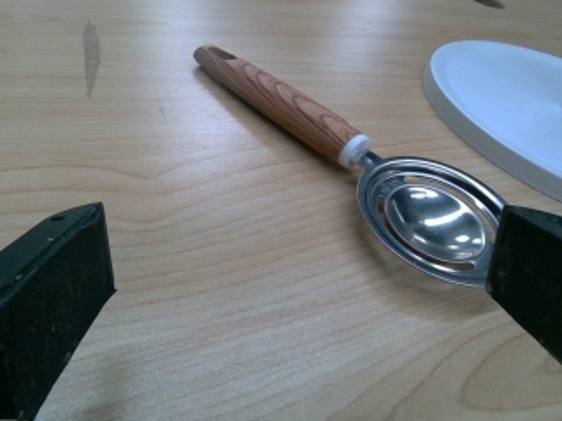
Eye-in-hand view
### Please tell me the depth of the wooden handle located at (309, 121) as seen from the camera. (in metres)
Approx. 0.18 meters.

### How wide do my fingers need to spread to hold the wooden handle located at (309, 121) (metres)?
Approx. 0.02 meters.

